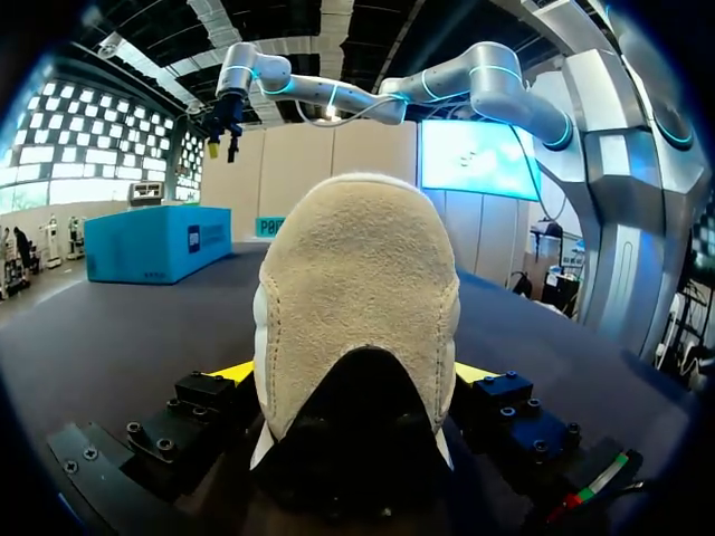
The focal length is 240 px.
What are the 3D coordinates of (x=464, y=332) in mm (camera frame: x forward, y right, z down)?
(239, 121, 66)

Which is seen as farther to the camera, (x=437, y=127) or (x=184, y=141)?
(x=184, y=141)

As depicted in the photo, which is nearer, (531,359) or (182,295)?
(531,359)

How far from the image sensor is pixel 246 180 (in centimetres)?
220.5

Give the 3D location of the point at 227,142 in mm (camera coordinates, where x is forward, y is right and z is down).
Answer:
(2093, -1457, -1490)

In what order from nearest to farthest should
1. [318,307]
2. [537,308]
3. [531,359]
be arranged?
[318,307]
[531,359]
[537,308]

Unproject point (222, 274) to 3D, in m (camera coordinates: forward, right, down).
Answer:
(0.425, -0.269, 0.001)

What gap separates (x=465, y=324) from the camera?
259mm

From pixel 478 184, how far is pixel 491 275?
4.016 ft

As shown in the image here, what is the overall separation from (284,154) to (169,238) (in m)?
2.19

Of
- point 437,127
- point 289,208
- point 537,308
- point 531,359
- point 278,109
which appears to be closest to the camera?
point 531,359

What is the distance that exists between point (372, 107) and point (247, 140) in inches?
85.54

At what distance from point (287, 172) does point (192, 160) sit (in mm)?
5314

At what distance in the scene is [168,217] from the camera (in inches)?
11.77

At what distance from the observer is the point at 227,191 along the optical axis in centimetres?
223.4

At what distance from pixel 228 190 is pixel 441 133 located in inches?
88.25

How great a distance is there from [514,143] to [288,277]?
218.3cm

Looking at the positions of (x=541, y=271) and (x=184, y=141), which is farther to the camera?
(x=184, y=141)

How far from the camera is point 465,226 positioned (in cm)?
228.9

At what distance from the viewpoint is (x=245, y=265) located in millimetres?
511

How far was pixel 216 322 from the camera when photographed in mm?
226

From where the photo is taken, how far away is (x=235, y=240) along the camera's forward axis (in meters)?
2.36

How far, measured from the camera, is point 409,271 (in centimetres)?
5.5
